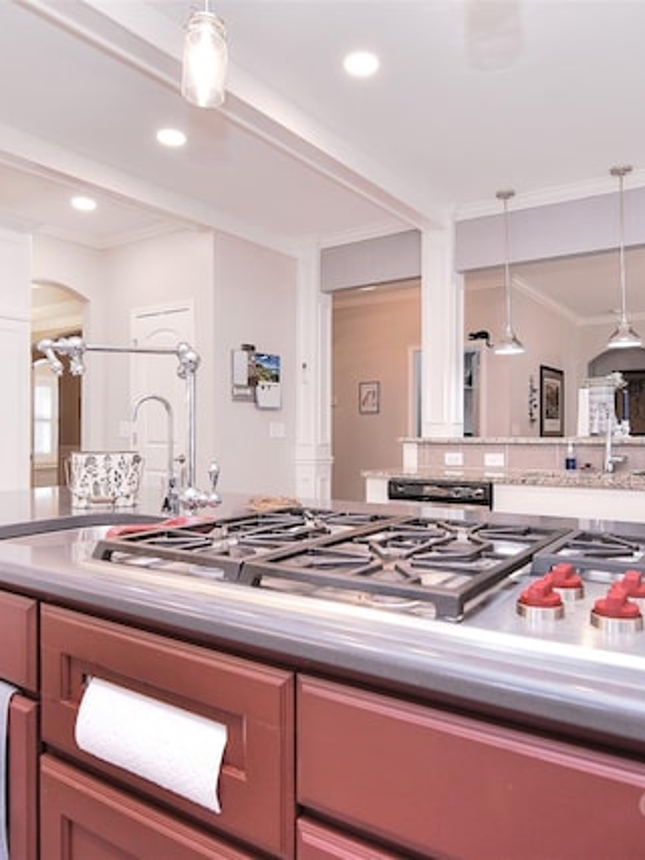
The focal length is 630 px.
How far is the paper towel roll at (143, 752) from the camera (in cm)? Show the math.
Edges: (76, 713), (220, 769)
Physical span ≈ 19.5 cm
Apparent span = √((220 − 76)² + (769 − 713)²) = 155 px
Depth = focal length × physical span / apparent span = 630 × 19.5 / 155 = 79.3 cm
